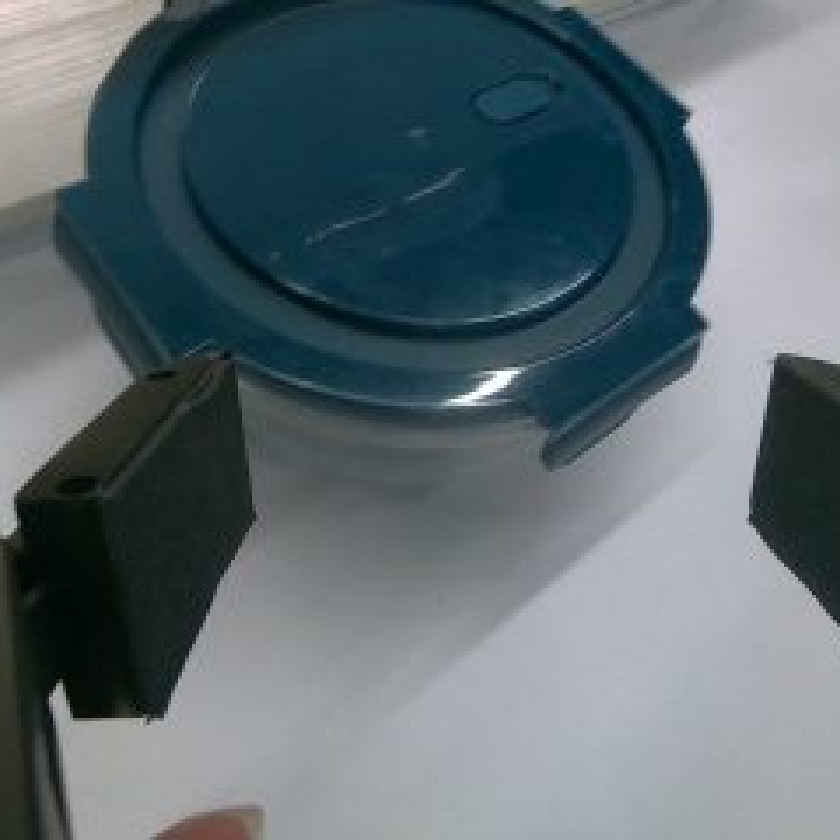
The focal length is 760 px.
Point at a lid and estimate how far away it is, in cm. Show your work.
Location: (386, 204)
Edges: (90, 129), (697, 269)
Span in the image = √((697 - 90)² + (269 - 129)²) = 623 px
Actual span ≈ 14.2 cm
Distance from the camera = focal length × actual span / span in the image = 760 × 14.2 / 623 = 17.3 cm
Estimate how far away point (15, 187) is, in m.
0.22
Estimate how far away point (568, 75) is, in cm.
20.3
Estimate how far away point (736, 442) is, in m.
0.24
